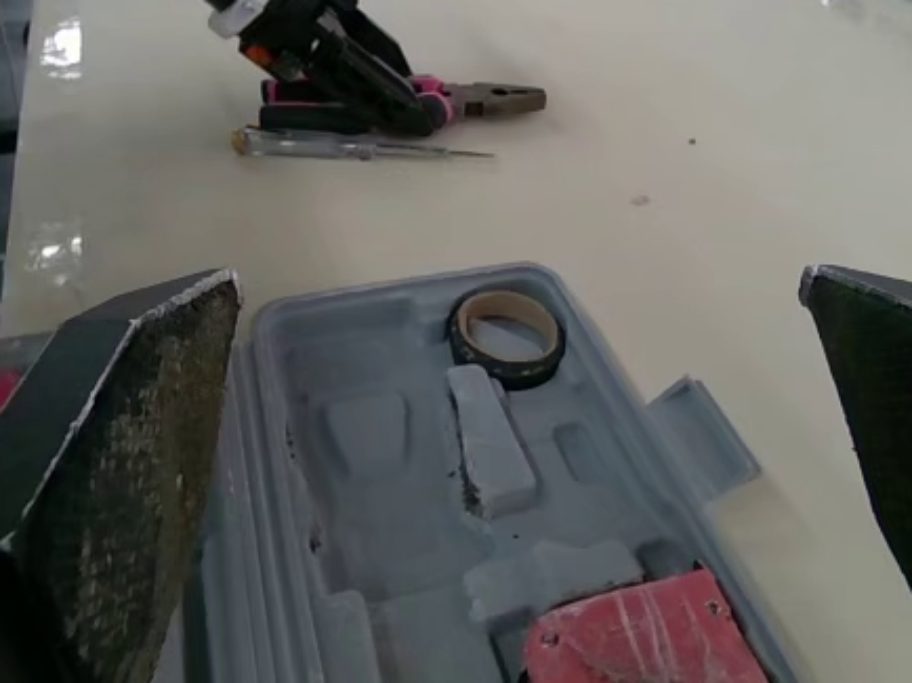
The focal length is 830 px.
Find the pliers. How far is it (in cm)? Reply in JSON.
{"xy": [297, 104], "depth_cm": 41.8}
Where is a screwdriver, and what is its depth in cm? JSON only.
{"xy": [255, 141], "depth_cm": 41.3}
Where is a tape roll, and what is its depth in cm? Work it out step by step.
Position in the image: (524, 373)
Edges: (455, 309), (557, 363)
Apparent span = √((557 − 455)² + (363 − 309)²) = 115 px
Real span ≈ 4.2 cm
Distance = focal length × real span ÷ apparent span = 830 × 4.2 ÷ 115 = 30.3 cm
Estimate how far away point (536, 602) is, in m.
0.228
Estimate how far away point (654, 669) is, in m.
0.209
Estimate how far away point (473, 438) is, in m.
0.267
